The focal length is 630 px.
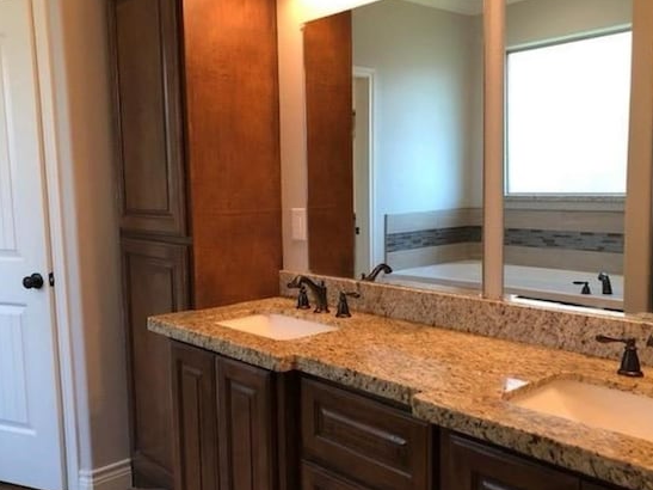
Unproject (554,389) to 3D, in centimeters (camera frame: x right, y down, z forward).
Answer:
(54, 34, 150)

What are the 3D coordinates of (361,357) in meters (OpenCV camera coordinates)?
(0.09, 0.30, 1.68)

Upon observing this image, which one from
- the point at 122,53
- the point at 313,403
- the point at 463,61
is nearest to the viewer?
the point at 313,403

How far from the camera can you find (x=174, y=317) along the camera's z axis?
2.24 m

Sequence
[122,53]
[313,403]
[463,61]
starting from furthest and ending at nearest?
[122,53] → [463,61] → [313,403]

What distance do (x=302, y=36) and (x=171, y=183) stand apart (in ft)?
2.56

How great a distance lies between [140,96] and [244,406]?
1.36 m

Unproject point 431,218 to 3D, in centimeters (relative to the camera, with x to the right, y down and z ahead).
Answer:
(35, -9, 214)

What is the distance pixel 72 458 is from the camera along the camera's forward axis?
9.08 ft

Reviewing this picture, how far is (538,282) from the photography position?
1.85m

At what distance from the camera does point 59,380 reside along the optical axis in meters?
2.74

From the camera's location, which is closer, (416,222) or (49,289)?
(416,222)

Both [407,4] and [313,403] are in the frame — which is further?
[407,4]

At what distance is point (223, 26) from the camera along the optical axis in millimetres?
2417

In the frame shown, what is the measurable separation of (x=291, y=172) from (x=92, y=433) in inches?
56.5

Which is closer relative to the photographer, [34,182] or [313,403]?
[313,403]

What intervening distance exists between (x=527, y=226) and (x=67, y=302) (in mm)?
1908

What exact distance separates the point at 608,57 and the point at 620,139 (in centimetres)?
22

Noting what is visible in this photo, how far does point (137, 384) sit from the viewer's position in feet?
9.02

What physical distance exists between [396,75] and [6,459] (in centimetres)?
245

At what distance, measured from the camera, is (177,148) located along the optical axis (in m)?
2.35

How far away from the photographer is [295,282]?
2.46 meters

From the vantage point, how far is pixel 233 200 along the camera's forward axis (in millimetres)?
2496
